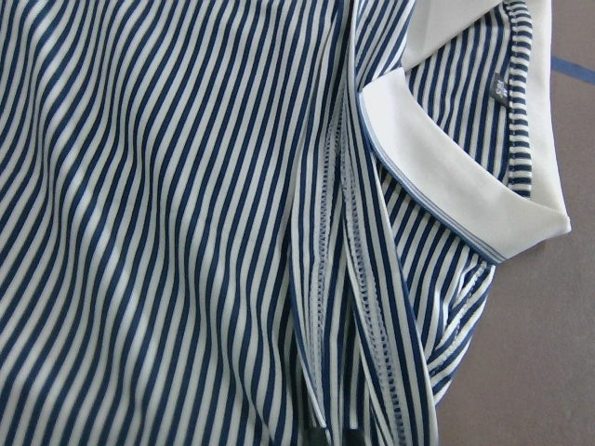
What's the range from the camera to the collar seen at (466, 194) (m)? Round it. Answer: It's 0.21 meters away.
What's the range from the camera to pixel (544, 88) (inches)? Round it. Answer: Its depth is about 9 inches.
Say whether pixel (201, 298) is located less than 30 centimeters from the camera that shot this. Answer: yes
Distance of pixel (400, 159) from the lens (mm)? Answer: It's 211 millimeters away.
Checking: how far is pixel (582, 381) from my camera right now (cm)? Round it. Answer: Maybe 20 centimeters.
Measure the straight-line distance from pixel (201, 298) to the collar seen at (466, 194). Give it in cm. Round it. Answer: It's about 13 centimeters.
